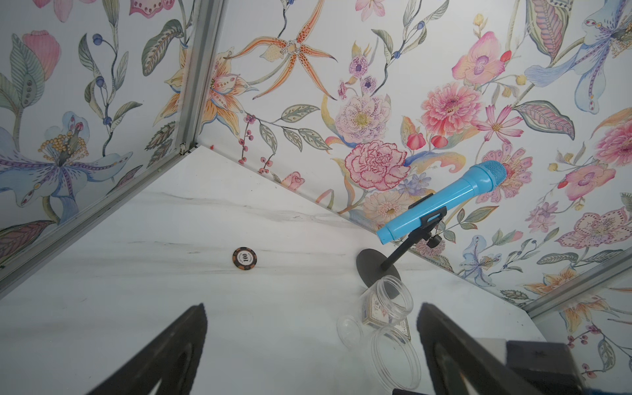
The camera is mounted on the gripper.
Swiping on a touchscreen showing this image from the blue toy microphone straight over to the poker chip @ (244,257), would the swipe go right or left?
left
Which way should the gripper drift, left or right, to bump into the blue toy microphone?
right
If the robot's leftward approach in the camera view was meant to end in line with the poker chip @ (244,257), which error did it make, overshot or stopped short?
stopped short
